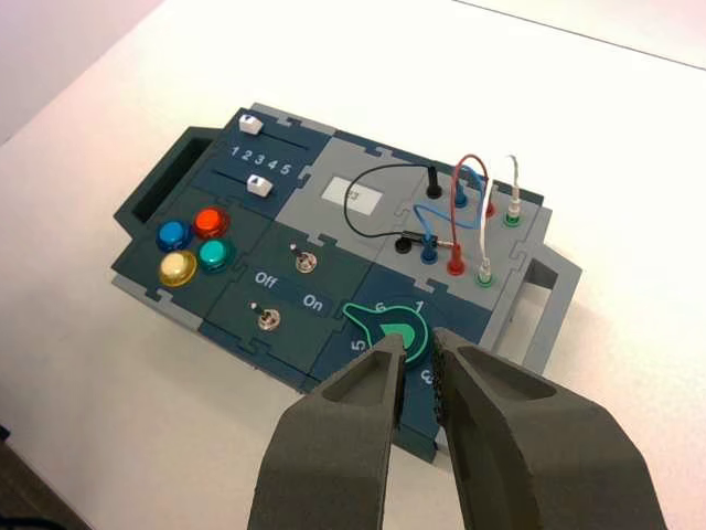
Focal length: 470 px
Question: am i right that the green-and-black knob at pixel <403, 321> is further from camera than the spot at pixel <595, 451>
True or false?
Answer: True

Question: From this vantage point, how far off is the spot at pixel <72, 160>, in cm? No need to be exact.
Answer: The spot at pixel <72, 160> sits 62 centimetres from the camera.

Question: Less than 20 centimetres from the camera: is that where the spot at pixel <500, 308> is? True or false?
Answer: False

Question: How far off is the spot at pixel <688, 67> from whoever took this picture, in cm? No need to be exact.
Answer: The depth of the spot at pixel <688, 67> is 46 centimetres.

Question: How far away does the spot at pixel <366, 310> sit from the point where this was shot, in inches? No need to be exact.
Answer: The spot at pixel <366, 310> is at a depth of 13 inches.

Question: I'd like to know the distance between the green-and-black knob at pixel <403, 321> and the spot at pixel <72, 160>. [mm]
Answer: The green-and-black knob at pixel <403, 321> and the spot at pixel <72, 160> are 516 millimetres apart.

